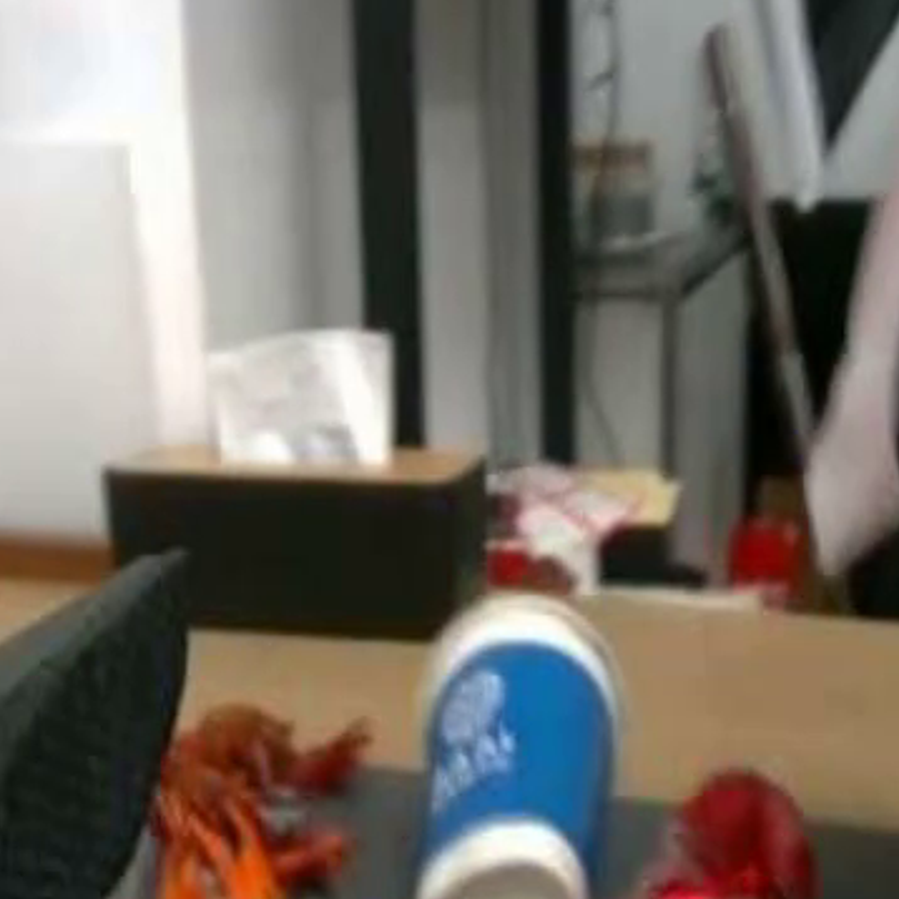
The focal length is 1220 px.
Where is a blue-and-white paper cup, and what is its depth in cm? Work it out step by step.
Location: (521, 694)
Endpoints: (427, 804), (603, 813)
Size in the image = √((603 − 427)² + (813 − 804)²) = 176 px
Physical size ≈ 6.6 cm
Distance = focal length × physical size / size in the image = 1220 × 6.6 / 176 = 45.8 cm
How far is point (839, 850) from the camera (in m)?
0.538
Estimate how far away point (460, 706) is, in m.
0.485
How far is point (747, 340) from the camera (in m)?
2.722
